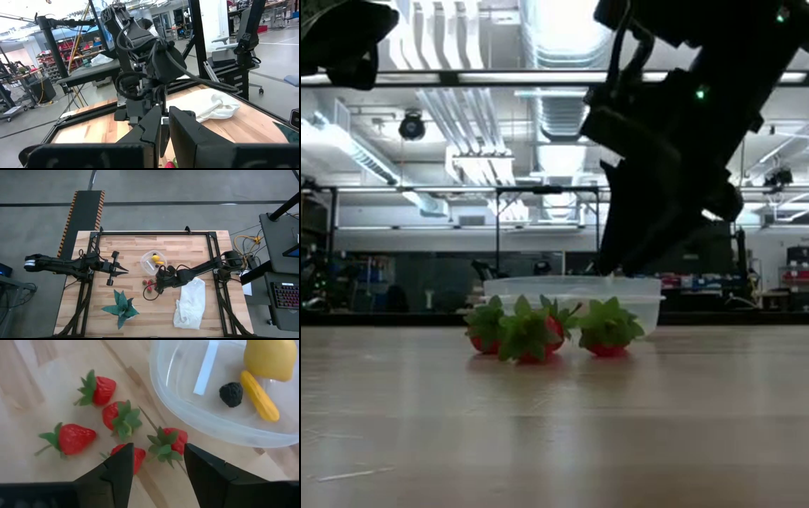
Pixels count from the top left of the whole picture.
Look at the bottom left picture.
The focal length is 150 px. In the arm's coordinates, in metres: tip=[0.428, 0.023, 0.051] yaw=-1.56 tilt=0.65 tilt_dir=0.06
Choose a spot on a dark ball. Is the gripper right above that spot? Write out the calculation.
Dark ball: pixel (231, 393)
Spot straight below the gripper: (162, 453)
Offset right in the picture: about 0.076 m
Offset up in the picture: about 0.063 m
Picture right, in the arm's axes = (cos(yaw), sin(yaw)) = (cos(-1.56), sin(-1.56)) = (0.011, -1.000)
Picture up, in the arm's axes = (-sin(yaw), cos(yaw)) = (1.000, 0.011)
Move = offset right * picture right + offset up * picture up = 0.076 * (0.011, -1.000) + 0.063 * (1.000, 0.011) = (0.064, -0.075) m
New position = tip + move = (0.428, 0.023) + (0.064, -0.075) = (0.492, -0.052) m
Distance to move = sqrt(0.064^2 + (-0.075)^2) = 0.099 m
Lined up (within 0.02 m)? 0.099 >= 0.02, so no
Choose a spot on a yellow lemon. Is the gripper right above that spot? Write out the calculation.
Yellow lemon: pixel (271, 358)
Spot straight below the gripper: (162, 453)
Offset right in the picture: about 0.115 m
Offset up in the picture: about 0.096 m
Picture right, in the arm's axes = (cos(yaw), sin(yaw)) = (cos(-1.56), sin(-1.56)) = (0.011, -1.000)
Picture up, in the arm's axes = (-sin(yaw), cos(yaw)) = (1.000, 0.011)
Move = offset right * picture right + offset up * picture up = 0.115 * (0.011, -1.000) + 0.096 * (1.000, 0.011) = (0.097, -0.114) m
New position = tip + move = (0.428, 0.023) + (0.097, -0.114) = (0.525, -0.091) m
Distance to move = sqrt(0.097^2 + (-0.114)^2) = 0.150 m
Lined up (within 0.02 m)? 0.150 >= 0.02, so no
